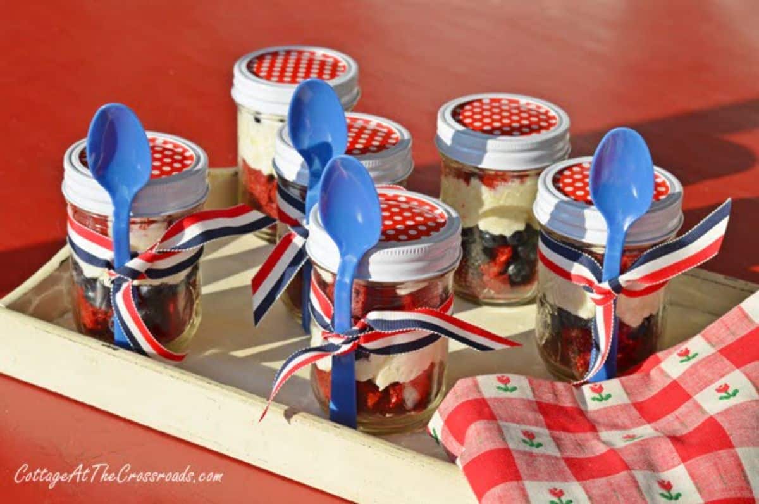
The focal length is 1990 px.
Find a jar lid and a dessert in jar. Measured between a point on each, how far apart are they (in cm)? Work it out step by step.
Jar lid: at (586, 218), depth ≈ 96.6 cm
Dessert in jar: at (392, 288), depth ≈ 92.8 cm
Offset in the image plane ≈ 10.0 cm
Depth offset = 96.6 − 92.8 = 3.8 cm
Straight-line distance = √(offset in the image plane² + depth offset²) = √(10.0² + 3.8²) = 10.7 cm
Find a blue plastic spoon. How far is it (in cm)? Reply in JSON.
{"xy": [353, 242], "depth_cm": 91.6}
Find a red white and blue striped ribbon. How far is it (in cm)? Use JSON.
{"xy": [384, 334], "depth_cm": 92.7}
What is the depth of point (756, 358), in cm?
95.2
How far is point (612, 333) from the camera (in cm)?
97.0
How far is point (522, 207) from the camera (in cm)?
104.3
